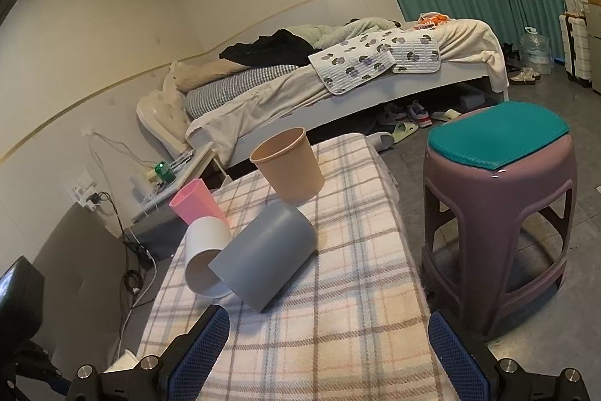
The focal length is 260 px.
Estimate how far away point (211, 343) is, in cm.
9.0
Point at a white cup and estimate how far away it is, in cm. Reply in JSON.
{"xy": [208, 235], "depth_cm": 29.1}
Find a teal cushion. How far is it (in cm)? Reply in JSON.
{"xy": [507, 131], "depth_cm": 37.3}
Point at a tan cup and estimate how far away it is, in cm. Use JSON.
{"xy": [286, 160], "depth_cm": 32.6}
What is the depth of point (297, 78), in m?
1.208
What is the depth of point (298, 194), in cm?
36.8
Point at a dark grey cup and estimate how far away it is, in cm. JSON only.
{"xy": [262, 257], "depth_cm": 23.5}
